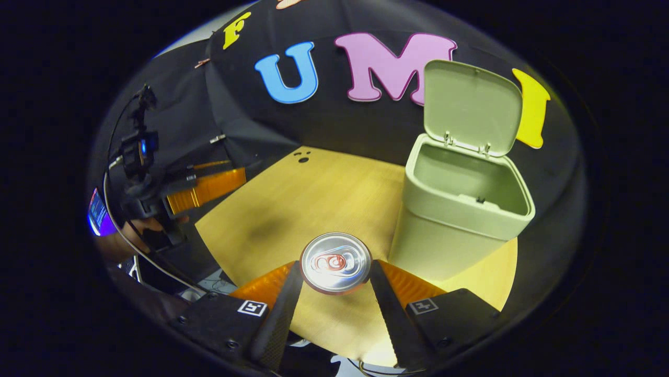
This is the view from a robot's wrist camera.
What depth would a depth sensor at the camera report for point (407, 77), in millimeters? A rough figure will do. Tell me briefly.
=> The camera sees point (407, 77) at a depth of 325mm.
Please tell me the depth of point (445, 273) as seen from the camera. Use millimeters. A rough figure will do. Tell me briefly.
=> From where the picture was taken, point (445, 273) is about 248mm away.
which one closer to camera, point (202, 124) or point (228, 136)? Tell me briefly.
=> Measured from the camera, the closer of point (202, 124) and point (228, 136) is point (202, 124).
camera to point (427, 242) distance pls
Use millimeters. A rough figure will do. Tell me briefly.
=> From where the picture was taken, point (427, 242) is about 212mm away.
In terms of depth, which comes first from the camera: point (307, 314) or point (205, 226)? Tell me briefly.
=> Out of point (307, 314) and point (205, 226), closest to the camera is point (307, 314).
